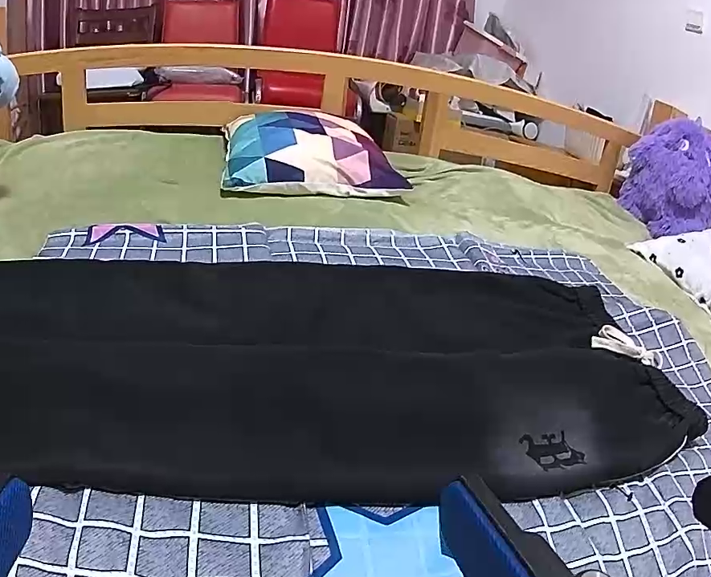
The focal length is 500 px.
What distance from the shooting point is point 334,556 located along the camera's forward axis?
1.013 ft

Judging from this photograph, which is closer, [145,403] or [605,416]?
[145,403]

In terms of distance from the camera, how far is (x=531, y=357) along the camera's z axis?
1.759ft

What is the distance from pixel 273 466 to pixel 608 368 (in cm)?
42.6

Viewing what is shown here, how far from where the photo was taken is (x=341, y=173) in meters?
0.941

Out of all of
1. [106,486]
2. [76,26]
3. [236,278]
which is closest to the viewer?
[106,486]

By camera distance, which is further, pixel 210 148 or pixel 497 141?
pixel 497 141

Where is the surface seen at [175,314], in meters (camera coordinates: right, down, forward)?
(-0.195, 0.027, 0.512)

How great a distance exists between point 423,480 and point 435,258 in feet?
1.460

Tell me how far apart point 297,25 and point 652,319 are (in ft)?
6.616

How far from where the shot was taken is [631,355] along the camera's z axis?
597mm

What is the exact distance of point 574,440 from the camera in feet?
1.495

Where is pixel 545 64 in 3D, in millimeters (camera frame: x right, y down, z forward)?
(990, -1100, 2153)

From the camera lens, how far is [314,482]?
0.356 m

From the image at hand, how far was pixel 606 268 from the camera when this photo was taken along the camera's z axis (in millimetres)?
957

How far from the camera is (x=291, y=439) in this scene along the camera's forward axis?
384mm

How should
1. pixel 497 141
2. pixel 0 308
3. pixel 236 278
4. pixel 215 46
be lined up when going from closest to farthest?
pixel 0 308 < pixel 236 278 < pixel 215 46 < pixel 497 141

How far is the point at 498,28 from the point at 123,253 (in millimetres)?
2290

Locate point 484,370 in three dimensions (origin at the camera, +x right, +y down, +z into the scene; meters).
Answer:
(0.136, 0.081, 0.501)

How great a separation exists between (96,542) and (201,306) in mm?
305

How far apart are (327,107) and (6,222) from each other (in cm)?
80.5

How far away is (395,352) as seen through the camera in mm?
498

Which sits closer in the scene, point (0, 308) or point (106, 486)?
point (106, 486)
